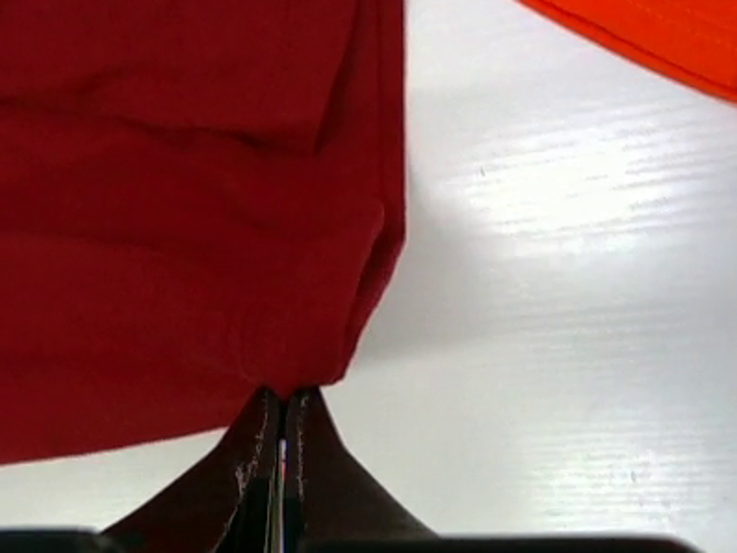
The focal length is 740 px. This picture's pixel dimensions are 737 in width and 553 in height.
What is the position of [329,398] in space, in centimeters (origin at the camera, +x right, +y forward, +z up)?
(-1.5, 28.4, -4.7)

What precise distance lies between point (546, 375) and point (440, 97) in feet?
0.361

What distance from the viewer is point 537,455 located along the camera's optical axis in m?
0.279

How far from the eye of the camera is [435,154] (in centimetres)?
27.6

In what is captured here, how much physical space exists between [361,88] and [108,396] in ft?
0.491

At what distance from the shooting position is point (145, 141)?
0.898 feet

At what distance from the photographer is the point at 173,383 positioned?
0.871 feet

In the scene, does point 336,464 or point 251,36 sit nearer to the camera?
point 336,464

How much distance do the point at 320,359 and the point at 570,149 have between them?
0.407 ft

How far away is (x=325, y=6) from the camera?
267 mm

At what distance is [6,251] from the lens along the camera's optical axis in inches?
10.69

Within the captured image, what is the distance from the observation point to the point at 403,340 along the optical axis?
28.0 centimetres

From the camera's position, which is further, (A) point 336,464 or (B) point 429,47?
(B) point 429,47

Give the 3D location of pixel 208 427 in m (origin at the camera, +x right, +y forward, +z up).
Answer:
(-0.061, 0.274, -0.058)

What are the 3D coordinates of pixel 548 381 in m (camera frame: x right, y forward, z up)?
(0.067, 0.277, -0.039)

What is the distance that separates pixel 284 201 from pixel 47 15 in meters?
0.117

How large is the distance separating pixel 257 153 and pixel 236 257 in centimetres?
4.2

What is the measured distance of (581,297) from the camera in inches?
10.79

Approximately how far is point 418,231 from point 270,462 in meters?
0.185

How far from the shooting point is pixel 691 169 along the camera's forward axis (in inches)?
10.56
